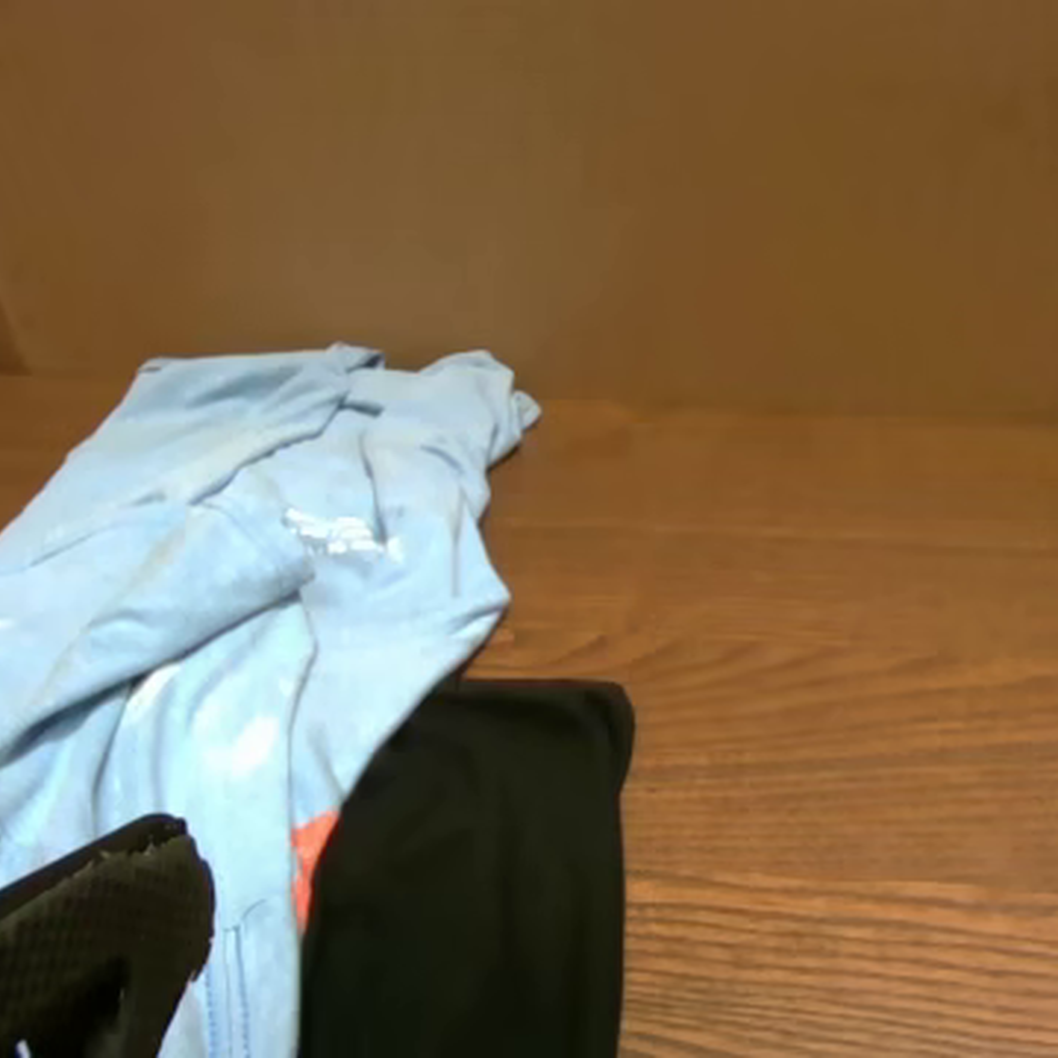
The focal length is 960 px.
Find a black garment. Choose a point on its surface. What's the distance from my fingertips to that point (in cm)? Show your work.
Where the fingertips would meet: pixel (649, 869), depth ~ 9.5 cm
Black garment: pixel (462, 941), depth ~ 25.7 cm
Ahead = object depth - fingertip depth = 25.7 - 9.5 = 16.2 cm
Right of the fingertips ~ -5.2 cm
Down from the fingertips ~ 7.7 cm
Straight-line distance = sqrt(ahead**2 + right**2 + down**2) = sqrt(16.2**2 + (-5.2)**2 + 7.7**2) = 18.7 cm
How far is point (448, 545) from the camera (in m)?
0.424
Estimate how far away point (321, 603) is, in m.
0.385
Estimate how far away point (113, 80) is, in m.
0.529
